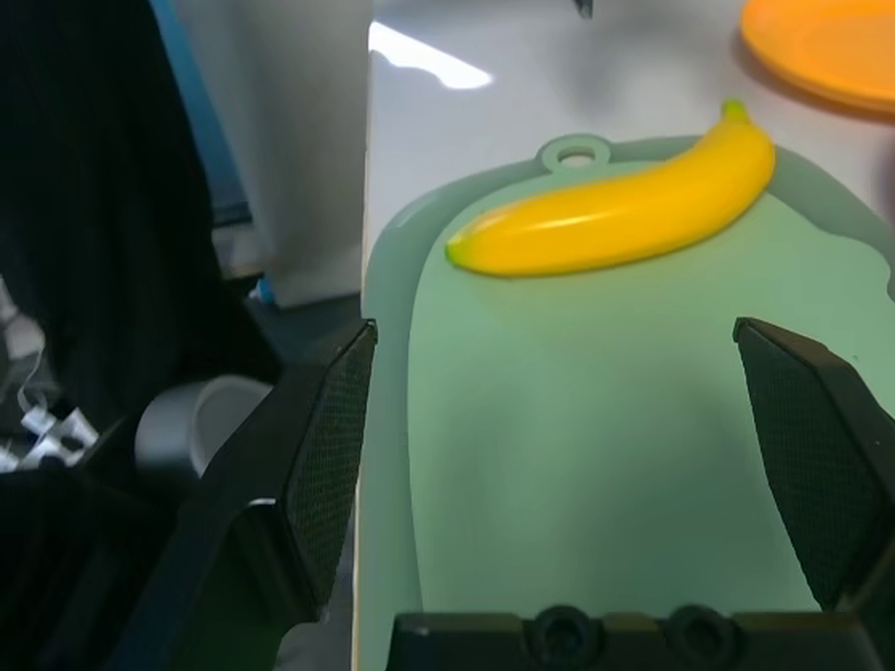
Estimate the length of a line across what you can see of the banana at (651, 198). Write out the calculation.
Actual size ≈ 13.9 cm
Opposite edges: (489, 274), (772, 143)
Apparent size = √((772 - 489)² + (274 - 143)²) = 312 px
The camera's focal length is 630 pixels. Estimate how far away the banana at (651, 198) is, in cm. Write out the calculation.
Distance from the camera = focal length × actual size / apparent size = 630 × 13.9 / 312 = 28.1 cm
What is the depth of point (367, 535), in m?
0.204
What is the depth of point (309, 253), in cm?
124.1
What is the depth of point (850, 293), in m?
0.246
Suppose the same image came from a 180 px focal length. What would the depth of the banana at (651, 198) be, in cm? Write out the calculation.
Distance from the camera = focal length × actual size / apparent size = 180 × 13.9 / 312 = 8.0 cm
